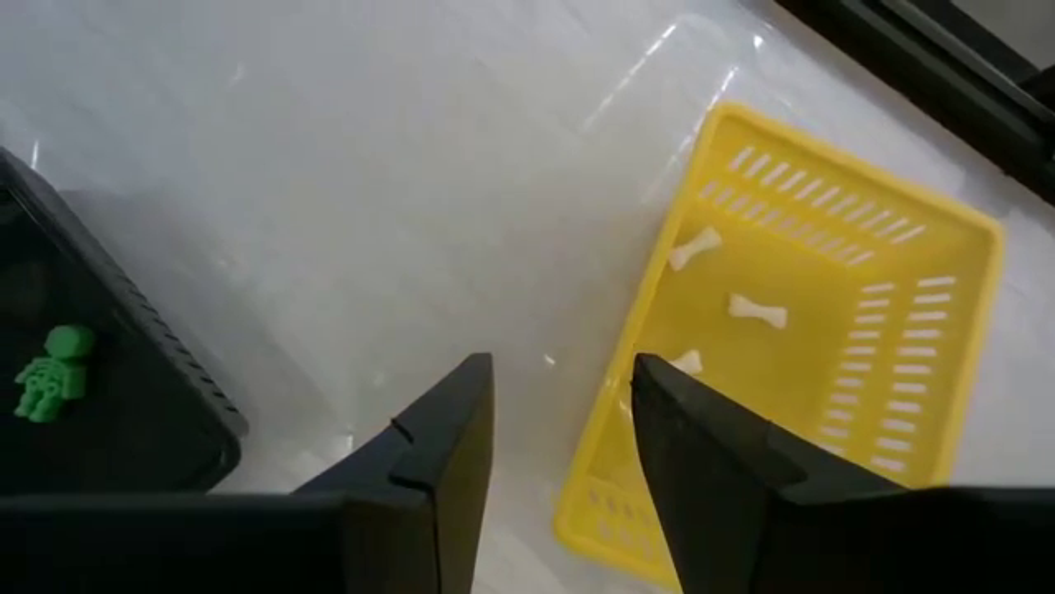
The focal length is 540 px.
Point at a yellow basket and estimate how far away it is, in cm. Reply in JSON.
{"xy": [825, 330], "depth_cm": 22.5}
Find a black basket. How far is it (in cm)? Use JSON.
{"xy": [99, 396], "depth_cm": 19.5}
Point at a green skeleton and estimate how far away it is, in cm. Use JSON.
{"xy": [48, 378], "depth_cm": 18.6}
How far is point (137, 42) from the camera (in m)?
0.221
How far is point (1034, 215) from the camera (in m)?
0.249
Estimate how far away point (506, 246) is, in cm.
22.4
